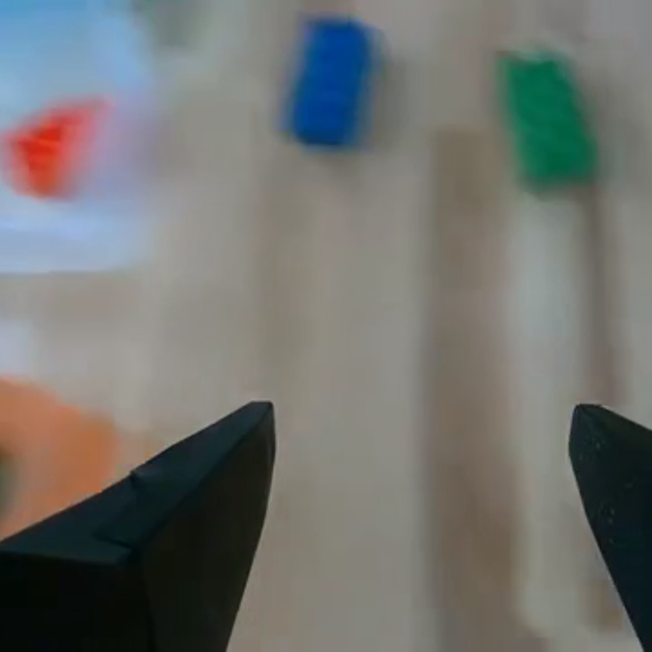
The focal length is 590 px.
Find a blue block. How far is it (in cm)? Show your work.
Location: (330, 89)
Endpoints: (298, 76), (366, 87)
Apparent size = sqrt((366 - 298)**2 + (87 - 76)**2) = 69 px
Physical size ~ 3.4 cm
Depth = focal length * physical size / apparent size = 590 * 3.4 / 69 = 29.1 cm
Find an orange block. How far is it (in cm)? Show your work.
Location: (47, 143)
Endpoints: (25, 193), (61, 106)
Apparent size = sqrt((61 - 25)**2 + (193 - 106)**2) = 94 px
Physical size ~ 5.1 cm
Depth = focal length * physical size / apparent size = 590 * 5.1 / 94 = 32.0 cm
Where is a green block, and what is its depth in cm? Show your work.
Location: (555, 145)
Endpoints: (509, 127), (583, 110)
Apparent size = sqrt((583 - 509)**2 + (127 - 110)**2) = 76 px
Physical size ~ 3.3 cm
Depth = focal length * physical size / apparent size = 590 * 3.3 / 76 = 25.6 cm
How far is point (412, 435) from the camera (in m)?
0.25
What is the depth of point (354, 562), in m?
0.24
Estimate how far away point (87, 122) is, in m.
0.31
